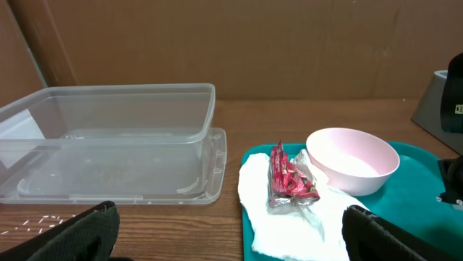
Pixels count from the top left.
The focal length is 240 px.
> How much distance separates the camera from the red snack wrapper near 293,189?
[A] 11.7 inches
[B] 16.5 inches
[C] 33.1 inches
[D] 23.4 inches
A
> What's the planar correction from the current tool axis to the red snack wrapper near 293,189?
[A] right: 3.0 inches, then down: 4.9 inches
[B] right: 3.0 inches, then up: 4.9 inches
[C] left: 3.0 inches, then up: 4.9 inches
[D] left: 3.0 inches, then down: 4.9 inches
A
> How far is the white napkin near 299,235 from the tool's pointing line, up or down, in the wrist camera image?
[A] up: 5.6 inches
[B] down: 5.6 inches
B
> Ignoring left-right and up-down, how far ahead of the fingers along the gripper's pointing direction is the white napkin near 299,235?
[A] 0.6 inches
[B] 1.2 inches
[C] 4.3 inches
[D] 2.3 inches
C
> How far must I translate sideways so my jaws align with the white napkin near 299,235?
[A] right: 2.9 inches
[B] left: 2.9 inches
A
